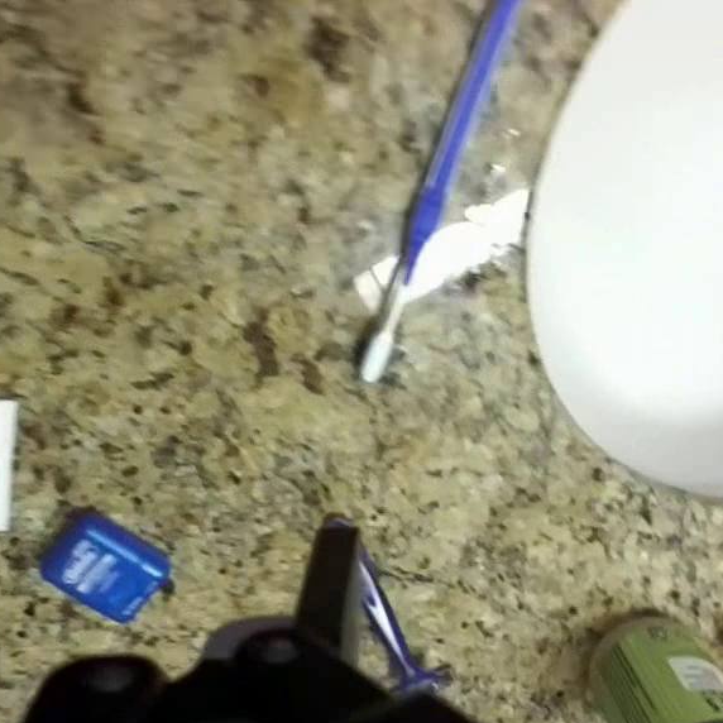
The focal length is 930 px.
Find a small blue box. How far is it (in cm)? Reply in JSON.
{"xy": [105, 566], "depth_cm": 45.2}
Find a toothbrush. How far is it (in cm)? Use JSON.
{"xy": [450, 158], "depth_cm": 41.1}
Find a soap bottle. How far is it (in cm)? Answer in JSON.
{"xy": [665, 689], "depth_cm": 47.5}
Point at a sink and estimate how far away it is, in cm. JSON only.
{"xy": [716, 253], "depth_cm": 46.8}
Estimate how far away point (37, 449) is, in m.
0.439
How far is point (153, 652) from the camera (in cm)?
49.5
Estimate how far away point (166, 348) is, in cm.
43.0
